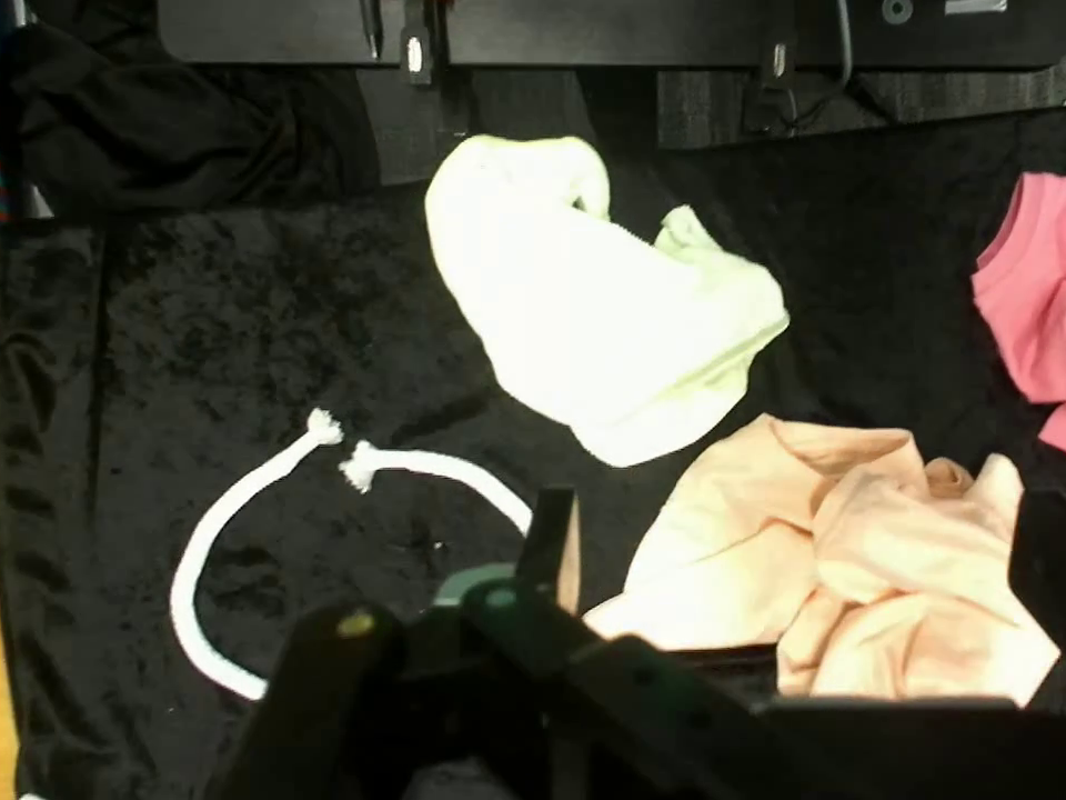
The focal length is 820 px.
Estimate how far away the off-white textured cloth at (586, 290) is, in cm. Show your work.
Physical size ≈ 23.9 cm
Endpoints: (433, 180), (737, 400)
Apparent size = sqrt((737 - 433)^2 + (400 - 180)^2) = 375 px
Distance = focal length * physical size / apparent size = 820 * 23.9 / 375 = 52.3 cm
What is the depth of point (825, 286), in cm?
53.7
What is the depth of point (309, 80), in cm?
137.6
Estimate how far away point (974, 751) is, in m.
0.09
